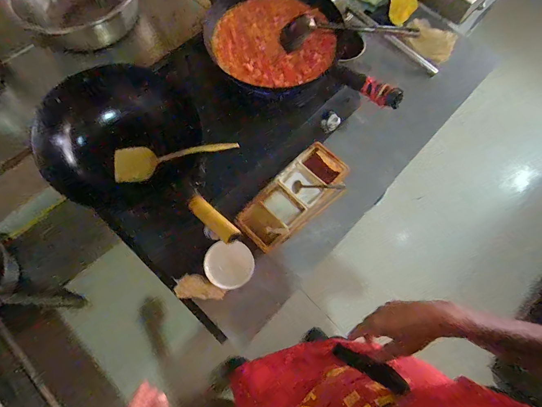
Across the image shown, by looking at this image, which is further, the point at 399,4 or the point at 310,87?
the point at 399,4

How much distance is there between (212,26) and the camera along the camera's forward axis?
2.589 ft

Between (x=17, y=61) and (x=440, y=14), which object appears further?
(x=440, y=14)

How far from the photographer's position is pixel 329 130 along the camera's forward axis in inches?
33.43

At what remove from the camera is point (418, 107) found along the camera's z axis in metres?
1.100

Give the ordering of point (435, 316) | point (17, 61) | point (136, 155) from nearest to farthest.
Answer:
point (435, 316) → point (136, 155) → point (17, 61)

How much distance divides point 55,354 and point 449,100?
1719 millimetres

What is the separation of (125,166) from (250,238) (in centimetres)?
32.6

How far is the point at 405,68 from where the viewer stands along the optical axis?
1.027m

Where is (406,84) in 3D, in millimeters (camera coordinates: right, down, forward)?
(466, -409, 1069)

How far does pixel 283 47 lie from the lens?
2.515 ft

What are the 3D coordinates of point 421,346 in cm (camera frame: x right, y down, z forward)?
(22.0, 20.9, 45.5)

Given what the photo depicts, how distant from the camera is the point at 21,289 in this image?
3.710 feet

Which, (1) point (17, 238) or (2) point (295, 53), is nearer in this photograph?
(2) point (295, 53)

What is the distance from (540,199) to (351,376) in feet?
1.755

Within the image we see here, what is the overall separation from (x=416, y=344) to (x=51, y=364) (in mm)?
1255

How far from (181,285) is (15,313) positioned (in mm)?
771

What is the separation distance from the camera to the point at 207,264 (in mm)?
742

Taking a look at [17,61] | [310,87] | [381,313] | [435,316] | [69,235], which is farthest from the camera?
[69,235]

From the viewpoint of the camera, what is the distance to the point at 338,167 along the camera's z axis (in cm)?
82.2

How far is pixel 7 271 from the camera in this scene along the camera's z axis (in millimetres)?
1085

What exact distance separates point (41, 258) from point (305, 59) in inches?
48.80

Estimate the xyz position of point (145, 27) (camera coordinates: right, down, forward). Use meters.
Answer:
(-0.390, -0.544, 0.962)
